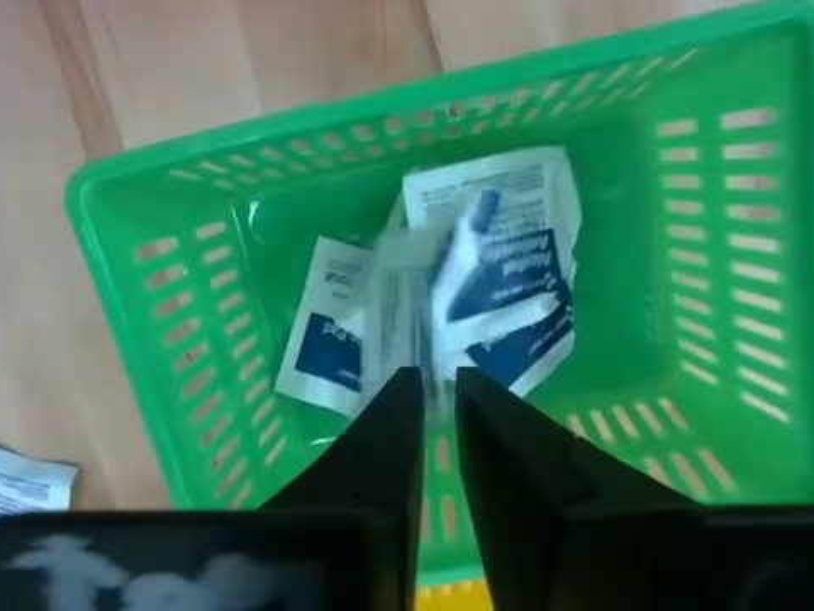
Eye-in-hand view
* **the white-blue packet at (x=319, y=379) offset from the gripper tips along pointing direction:** 5 cm
* **gripper centering move for the green basket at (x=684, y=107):** 6 cm to the right; 5 cm up
* **L/R of the white-blue packet at (x=319, y=379) w.r.t. gripper:** Left
* **the green basket approach-axis distance ahead of gripper:** 5 cm
